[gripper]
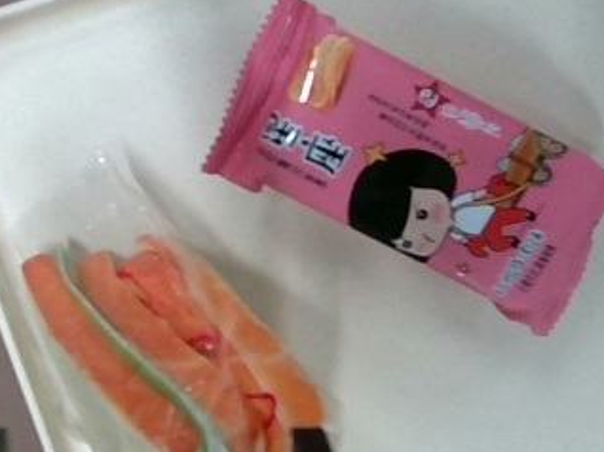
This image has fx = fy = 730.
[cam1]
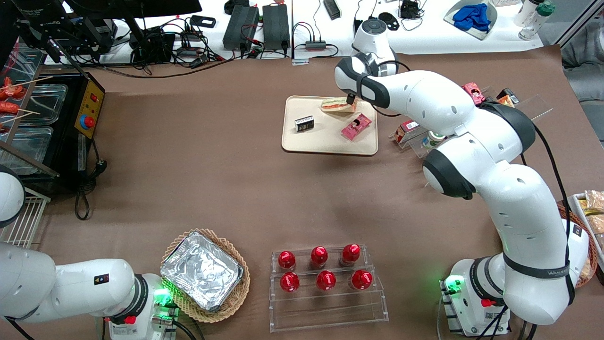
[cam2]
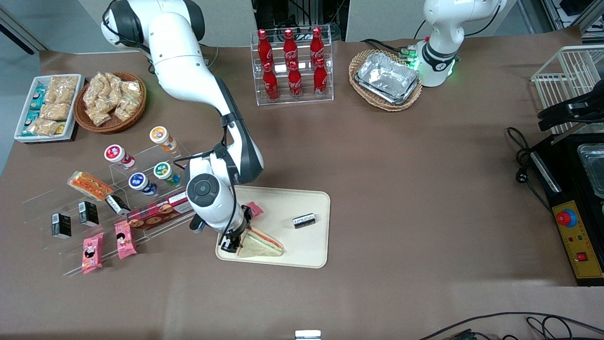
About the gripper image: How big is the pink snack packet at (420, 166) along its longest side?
11.3 centimetres.
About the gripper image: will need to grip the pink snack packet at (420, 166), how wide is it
4.7 centimetres.
